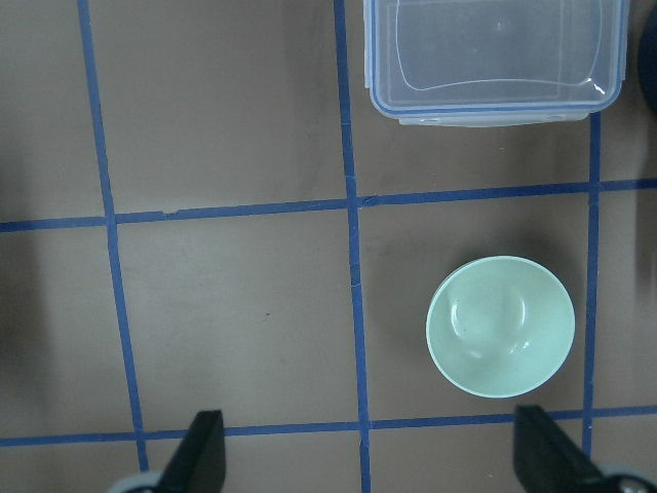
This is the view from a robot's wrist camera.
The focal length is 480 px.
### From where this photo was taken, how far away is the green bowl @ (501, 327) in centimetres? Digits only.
48.2

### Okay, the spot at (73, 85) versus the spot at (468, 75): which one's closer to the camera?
spot at (468, 75)

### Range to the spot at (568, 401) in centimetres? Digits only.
50.2

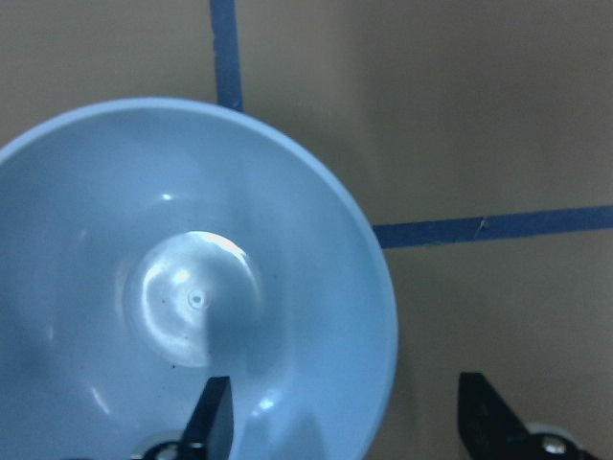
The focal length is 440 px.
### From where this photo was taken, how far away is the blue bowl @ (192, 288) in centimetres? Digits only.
17.5

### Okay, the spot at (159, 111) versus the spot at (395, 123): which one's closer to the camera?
spot at (159, 111)

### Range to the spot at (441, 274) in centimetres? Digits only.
18.6

